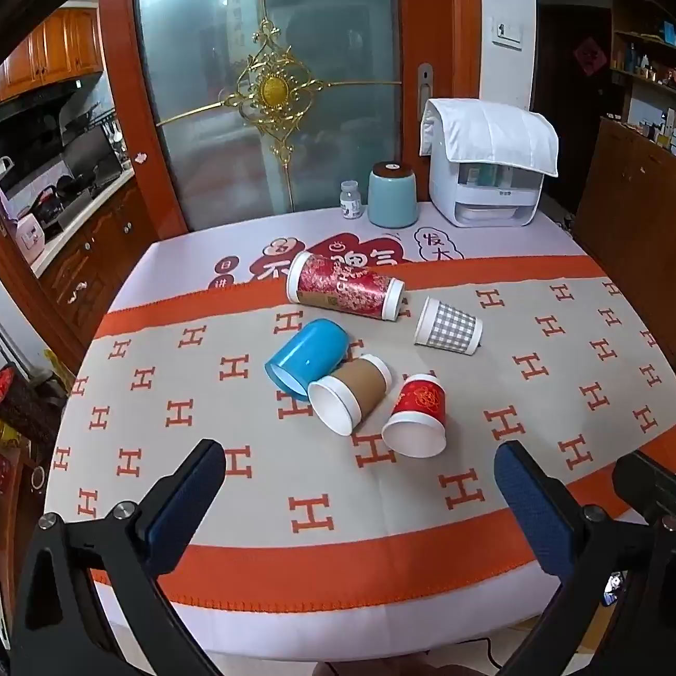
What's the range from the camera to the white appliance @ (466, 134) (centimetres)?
I'd say 48.0 centimetres.
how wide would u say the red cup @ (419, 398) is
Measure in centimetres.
My estimate is 5.9 centimetres.
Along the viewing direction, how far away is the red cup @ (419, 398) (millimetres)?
It's 336 millimetres away.
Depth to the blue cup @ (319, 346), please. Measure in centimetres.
That's 39.5 centimetres.
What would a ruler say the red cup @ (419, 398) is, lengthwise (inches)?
It measures roughly 3.8 inches.
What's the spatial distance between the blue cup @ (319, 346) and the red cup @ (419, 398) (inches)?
About 5.5 inches apart.
